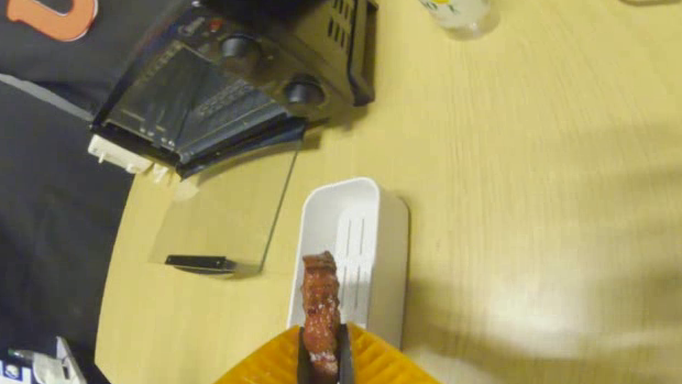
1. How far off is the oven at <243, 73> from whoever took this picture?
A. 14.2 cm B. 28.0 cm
B
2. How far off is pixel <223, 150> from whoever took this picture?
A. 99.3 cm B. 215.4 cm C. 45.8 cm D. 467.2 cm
C
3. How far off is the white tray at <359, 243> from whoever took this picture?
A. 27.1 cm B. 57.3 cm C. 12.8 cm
A
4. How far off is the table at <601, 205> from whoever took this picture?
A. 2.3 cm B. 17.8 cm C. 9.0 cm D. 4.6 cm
B
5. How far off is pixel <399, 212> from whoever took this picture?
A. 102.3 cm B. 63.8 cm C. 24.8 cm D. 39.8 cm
C
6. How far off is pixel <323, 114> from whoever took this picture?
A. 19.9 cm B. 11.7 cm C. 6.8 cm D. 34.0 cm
D
